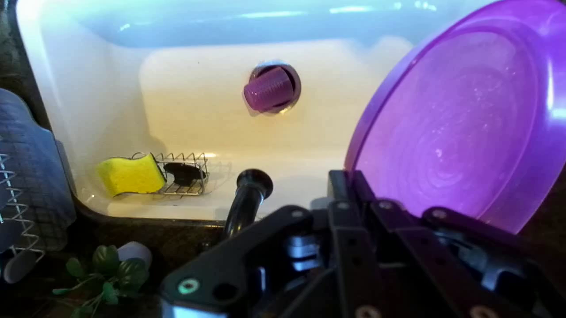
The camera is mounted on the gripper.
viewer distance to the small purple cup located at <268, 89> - 66.9 centimetres.
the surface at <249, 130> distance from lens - 73.6 centimetres.
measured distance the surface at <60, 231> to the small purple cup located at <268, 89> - 46.4 centimetres.
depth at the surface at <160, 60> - 69.6 centimetres.
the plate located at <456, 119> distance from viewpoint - 19.7 centimetres.
